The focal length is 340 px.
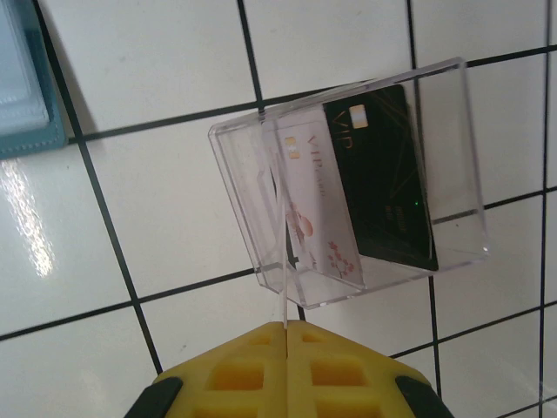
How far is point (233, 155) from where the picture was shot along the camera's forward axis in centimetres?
20.0

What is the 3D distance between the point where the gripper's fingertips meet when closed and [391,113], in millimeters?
111

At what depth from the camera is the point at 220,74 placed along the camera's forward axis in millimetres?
191

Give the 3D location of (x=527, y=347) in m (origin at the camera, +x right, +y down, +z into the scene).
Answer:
(0.213, 0.115, 0.290)

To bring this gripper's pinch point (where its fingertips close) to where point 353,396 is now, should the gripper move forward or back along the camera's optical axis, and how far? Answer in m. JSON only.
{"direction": "back", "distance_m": 0.036}

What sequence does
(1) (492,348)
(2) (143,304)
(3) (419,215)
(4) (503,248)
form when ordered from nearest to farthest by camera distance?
(3) (419,215), (2) (143,304), (4) (503,248), (1) (492,348)

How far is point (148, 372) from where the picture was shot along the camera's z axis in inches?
8.73

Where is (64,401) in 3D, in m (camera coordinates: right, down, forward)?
(-0.135, 0.119, 0.215)

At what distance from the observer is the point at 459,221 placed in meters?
0.25

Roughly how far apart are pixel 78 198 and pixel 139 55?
0.278 ft

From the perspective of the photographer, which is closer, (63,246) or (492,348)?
(63,246)

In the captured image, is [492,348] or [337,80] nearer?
[337,80]

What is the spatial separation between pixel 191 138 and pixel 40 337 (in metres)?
0.15

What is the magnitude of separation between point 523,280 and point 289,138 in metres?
0.23

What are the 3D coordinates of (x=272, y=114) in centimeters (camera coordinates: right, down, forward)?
(-0.3, -5.5, 19.4)

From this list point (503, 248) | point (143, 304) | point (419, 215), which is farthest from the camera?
point (503, 248)

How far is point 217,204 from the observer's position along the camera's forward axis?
0.21m

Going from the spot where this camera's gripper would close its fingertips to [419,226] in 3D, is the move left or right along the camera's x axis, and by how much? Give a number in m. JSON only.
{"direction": "right", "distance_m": 0.067}

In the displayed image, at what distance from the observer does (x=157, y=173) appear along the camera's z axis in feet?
0.64

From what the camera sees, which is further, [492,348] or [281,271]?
[492,348]

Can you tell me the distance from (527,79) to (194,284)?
0.26 metres

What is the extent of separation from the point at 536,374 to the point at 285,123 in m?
0.32

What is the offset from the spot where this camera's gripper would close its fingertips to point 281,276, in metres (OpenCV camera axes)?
(0.000, 0.007, 0.130)

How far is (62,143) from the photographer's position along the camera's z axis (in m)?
0.17

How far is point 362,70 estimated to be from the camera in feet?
0.68

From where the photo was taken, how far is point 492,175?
24.3 cm

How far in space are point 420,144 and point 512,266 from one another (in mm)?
131
